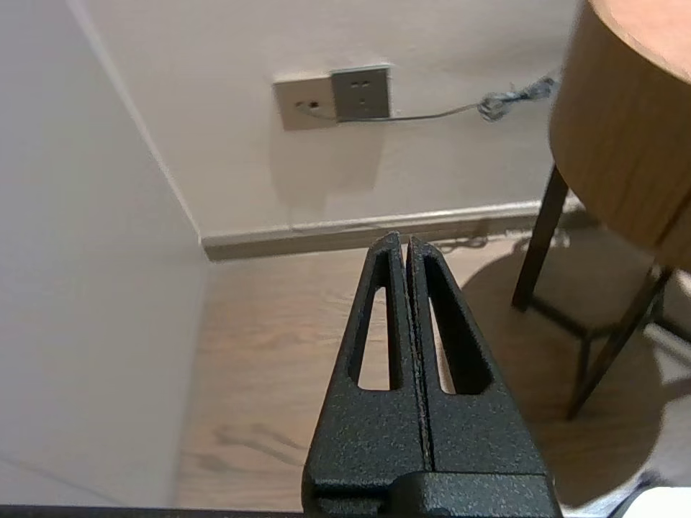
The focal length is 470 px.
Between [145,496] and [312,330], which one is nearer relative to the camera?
[145,496]

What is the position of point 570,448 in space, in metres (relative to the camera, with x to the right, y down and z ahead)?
(0.389, 0.327, 0.787)

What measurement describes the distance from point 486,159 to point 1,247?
0.765 meters

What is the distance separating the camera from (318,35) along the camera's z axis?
0.713 meters

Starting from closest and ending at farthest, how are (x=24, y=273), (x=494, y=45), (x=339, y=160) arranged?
(x=24, y=273), (x=494, y=45), (x=339, y=160)

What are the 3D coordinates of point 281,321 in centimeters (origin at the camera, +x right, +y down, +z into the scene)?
(-13.9, 13.7, 103.4)

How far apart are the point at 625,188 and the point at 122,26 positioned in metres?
0.704

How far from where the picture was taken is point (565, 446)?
0.790 meters

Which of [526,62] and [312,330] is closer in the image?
[526,62]

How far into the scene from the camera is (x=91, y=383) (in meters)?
0.619

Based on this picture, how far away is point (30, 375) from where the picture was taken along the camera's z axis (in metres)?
0.510

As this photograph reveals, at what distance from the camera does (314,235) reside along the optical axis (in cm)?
108.6

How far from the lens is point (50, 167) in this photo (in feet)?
1.853

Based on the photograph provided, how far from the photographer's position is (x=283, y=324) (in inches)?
40.62

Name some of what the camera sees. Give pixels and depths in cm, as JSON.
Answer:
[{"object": "pale plain wall", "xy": [227, 165], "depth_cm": 92.1}, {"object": "round light-wood bedside table", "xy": [660, 165], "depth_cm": 36.6}, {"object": "grey-brown wooden plank floor", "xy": [263, 346], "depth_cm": 100.6}]

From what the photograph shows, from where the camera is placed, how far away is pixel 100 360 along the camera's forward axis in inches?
25.25

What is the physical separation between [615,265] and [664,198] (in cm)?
69.9

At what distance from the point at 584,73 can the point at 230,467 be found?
81.9 centimetres
